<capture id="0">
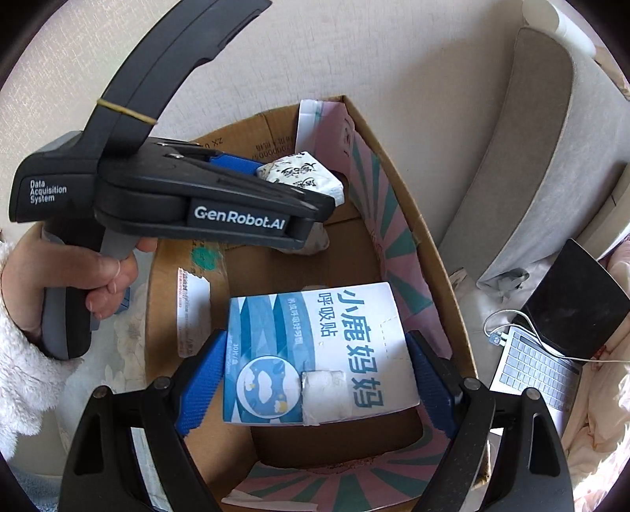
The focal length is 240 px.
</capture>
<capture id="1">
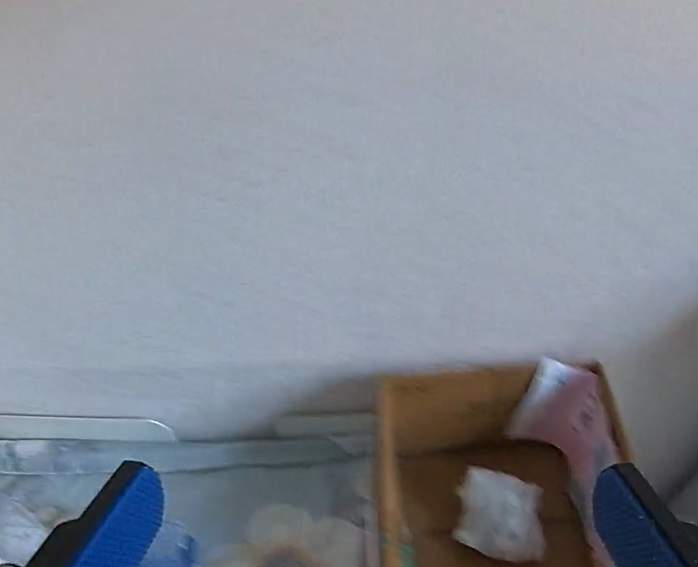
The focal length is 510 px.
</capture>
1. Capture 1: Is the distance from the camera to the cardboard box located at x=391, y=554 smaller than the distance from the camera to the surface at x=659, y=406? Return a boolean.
true
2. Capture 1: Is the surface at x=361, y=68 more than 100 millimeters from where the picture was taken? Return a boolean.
true
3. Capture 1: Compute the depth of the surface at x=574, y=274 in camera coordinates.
about 320 millimeters
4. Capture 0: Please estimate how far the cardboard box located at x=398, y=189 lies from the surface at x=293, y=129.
about 148 millimeters
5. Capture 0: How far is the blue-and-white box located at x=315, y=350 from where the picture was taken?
about 101 millimeters
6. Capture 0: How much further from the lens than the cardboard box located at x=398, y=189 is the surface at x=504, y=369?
about 176 millimeters
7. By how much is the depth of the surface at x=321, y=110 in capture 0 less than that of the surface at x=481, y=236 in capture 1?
99 millimeters
